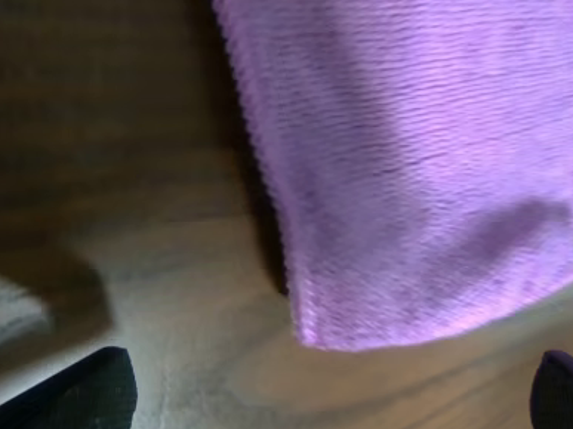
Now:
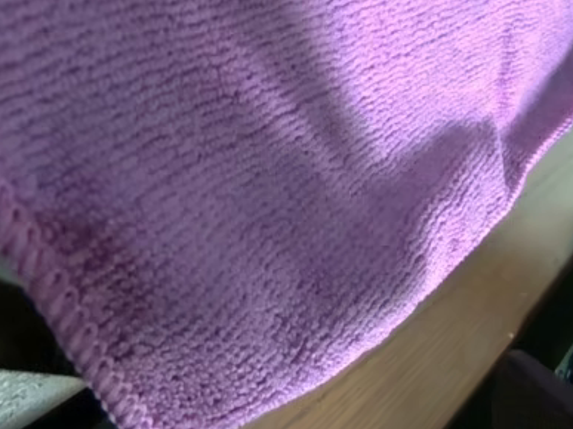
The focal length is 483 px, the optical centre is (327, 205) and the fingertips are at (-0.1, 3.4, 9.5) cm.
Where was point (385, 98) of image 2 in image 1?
[480, 167]
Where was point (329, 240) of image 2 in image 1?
[434, 251]
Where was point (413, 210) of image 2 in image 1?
[496, 248]
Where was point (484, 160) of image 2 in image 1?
[558, 227]
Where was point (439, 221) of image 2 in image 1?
[515, 259]
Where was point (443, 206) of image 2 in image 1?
[519, 250]
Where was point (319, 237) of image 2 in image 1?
[428, 247]
